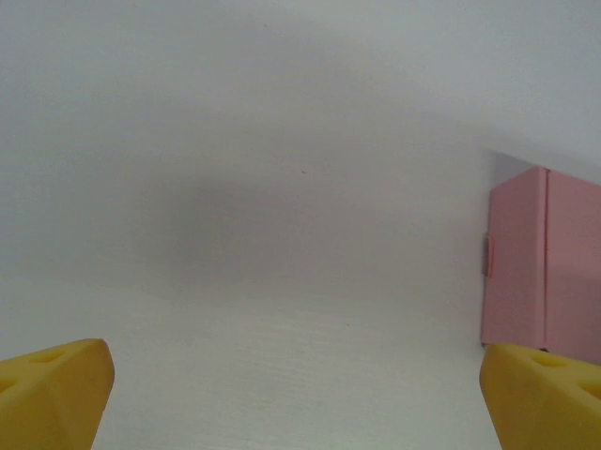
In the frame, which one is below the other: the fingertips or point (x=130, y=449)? Point (x=130, y=449) appears below the fingertips in the frame.
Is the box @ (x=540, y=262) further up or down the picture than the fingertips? The box @ (x=540, y=262) is further up in the picture.
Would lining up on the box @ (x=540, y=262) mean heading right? yep
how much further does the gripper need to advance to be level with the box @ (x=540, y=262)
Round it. Around 4 inches to go.
